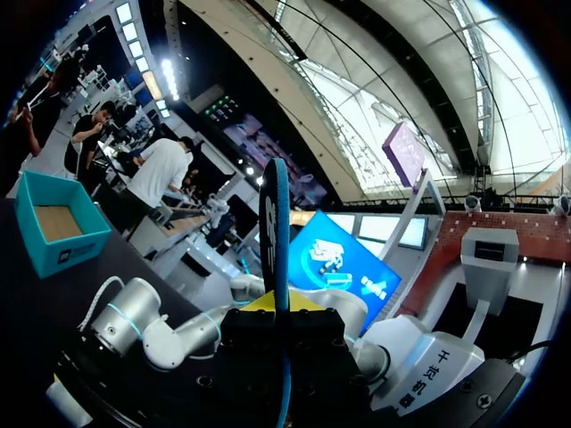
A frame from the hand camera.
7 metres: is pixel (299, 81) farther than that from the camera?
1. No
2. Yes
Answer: 1
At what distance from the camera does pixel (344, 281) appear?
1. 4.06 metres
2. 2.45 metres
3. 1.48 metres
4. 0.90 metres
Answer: 3
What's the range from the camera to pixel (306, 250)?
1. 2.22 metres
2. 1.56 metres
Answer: 2
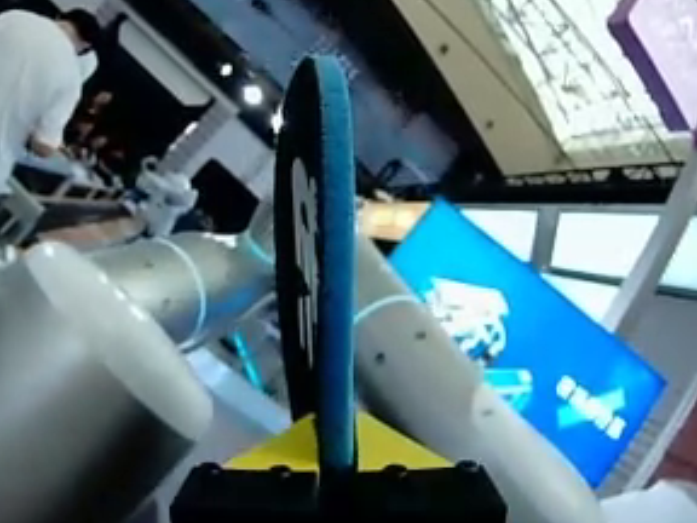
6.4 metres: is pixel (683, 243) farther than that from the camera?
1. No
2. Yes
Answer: 1
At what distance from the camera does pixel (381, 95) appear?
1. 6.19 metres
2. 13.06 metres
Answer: 1
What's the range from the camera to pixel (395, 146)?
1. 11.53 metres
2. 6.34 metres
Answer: 2
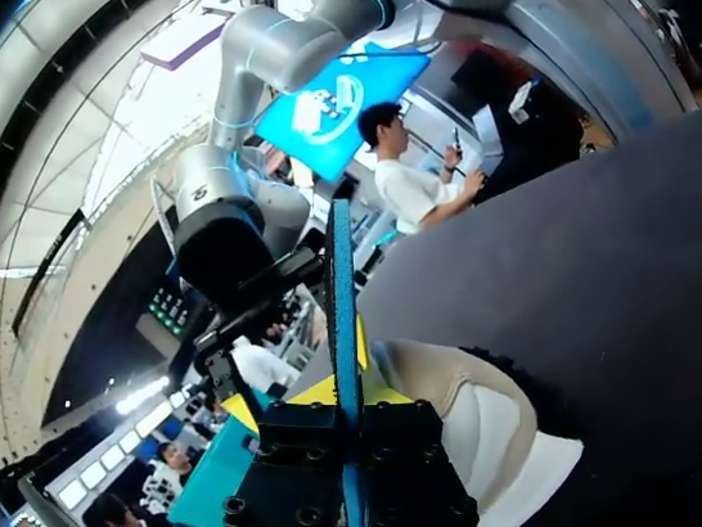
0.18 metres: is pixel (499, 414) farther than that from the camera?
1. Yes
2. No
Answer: 2
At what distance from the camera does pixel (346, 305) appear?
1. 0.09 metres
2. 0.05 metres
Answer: 1
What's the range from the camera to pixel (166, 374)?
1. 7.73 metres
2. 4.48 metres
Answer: 2
